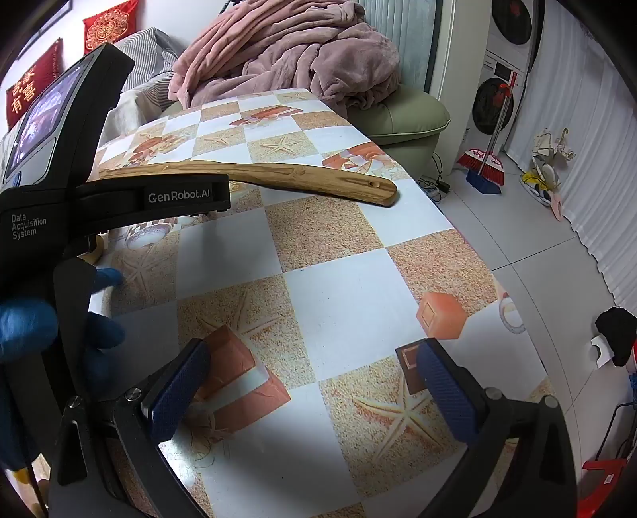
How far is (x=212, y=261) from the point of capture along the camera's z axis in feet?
0.478

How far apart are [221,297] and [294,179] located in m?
0.104

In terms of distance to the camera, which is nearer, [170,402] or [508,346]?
[170,402]

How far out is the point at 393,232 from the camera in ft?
0.520

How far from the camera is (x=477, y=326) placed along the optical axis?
114 millimetres

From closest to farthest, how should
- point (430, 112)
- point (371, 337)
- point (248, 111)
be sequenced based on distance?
point (371, 337), point (248, 111), point (430, 112)

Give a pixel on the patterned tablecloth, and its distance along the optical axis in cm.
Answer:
(331,295), 13.2 cm

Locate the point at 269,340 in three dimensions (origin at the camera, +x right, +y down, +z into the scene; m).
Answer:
(-0.021, 0.034, 0.117)

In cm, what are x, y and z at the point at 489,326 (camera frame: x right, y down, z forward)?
(10.3, 3.2, 11.3)

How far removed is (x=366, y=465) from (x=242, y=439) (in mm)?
56

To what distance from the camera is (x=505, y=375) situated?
0.095m

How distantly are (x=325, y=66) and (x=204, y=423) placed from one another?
2.052 ft

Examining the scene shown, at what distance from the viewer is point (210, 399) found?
98 mm

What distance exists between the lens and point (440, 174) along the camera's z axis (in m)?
1.201

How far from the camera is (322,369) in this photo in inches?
4.26

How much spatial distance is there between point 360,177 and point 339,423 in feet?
0.555

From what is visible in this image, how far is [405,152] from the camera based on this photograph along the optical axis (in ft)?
2.245

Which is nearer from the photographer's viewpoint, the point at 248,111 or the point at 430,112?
the point at 248,111
